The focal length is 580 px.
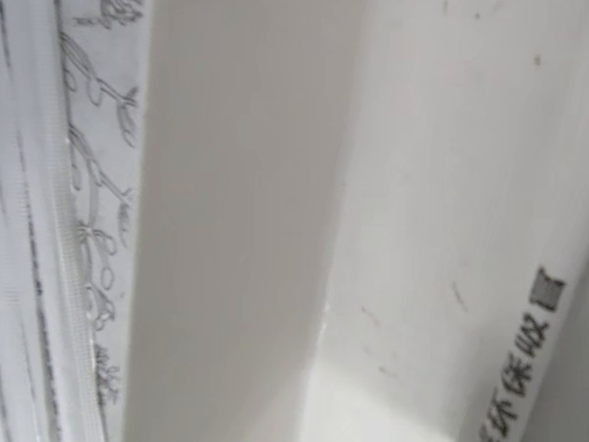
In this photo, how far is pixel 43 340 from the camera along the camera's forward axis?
0.170m

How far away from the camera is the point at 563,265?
8.8cm

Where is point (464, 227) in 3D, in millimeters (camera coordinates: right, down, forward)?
(30, 1, 98)

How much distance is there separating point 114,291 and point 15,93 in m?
0.048

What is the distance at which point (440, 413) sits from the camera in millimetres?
109

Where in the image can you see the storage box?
(242, 123)

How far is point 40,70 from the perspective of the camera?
148mm

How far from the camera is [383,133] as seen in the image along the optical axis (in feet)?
0.337

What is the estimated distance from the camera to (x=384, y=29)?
98 millimetres

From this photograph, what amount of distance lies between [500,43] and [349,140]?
32mm

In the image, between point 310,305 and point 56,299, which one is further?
point 56,299

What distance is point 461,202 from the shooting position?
97mm

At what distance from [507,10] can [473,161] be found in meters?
0.024

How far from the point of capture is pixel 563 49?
0.082 metres

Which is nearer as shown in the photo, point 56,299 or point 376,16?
point 376,16

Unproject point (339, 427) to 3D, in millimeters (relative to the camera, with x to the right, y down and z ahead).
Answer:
(10, 40, 124)

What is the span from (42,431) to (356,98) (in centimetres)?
12.8
